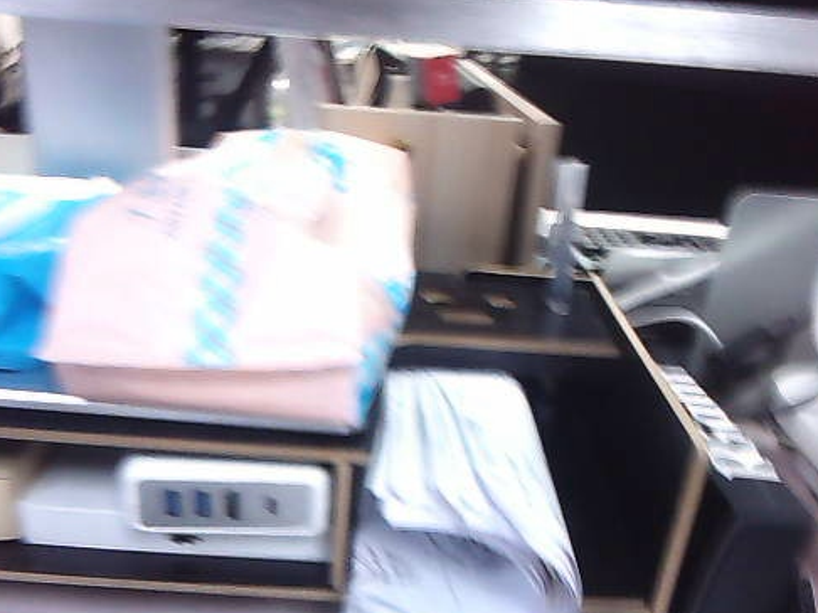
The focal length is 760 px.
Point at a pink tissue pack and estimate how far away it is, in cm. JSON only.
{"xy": [239, 285], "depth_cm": 26.5}
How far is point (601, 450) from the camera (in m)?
0.391
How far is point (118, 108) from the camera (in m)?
0.375
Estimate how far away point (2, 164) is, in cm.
42.3
